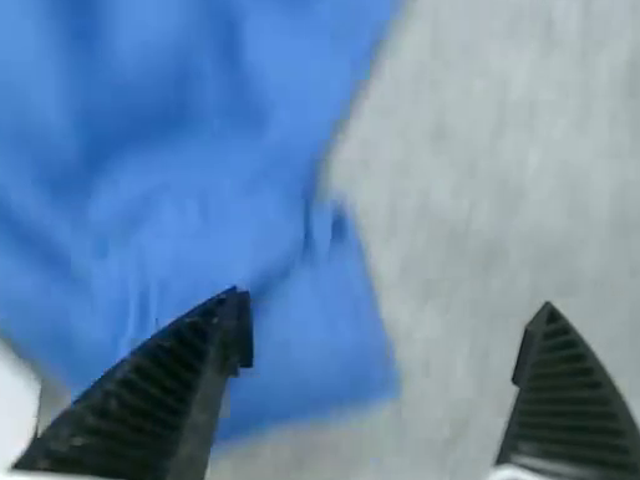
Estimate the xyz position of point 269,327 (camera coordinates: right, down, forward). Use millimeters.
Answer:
(-22, 38, 241)

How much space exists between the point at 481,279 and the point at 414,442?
9.1 cm

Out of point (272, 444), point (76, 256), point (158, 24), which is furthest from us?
point (272, 444)

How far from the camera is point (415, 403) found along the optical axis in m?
0.266

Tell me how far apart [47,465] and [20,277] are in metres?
0.162

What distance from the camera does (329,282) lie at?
0.769 ft

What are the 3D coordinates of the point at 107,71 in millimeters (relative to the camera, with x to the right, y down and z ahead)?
(-73, -58, 190)

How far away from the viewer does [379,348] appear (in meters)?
0.248

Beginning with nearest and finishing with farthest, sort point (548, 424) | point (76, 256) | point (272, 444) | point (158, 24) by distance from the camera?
point (548, 424) < point (158, 24) < point (76, 256) < point (272, 444)

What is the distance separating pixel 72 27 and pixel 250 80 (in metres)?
0.061

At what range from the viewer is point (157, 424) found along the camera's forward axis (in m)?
0.091

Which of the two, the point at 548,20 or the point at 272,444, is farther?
the point at 272,444

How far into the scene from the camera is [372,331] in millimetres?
245

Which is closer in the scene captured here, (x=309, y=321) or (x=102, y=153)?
(x=102, y=153)

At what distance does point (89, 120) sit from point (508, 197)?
16.0 centimetres

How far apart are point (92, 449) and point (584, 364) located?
8.5 cm

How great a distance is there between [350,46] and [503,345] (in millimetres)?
145

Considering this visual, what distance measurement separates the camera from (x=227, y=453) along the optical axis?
0.269 metres

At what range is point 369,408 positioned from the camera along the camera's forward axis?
265 mm

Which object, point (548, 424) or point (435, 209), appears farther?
point (435, 209)

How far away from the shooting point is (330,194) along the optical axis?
0.218 metres

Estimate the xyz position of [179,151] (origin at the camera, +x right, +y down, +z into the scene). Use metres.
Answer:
(-0.052, -0.033, 0.205)

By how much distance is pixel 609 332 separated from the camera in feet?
0.841
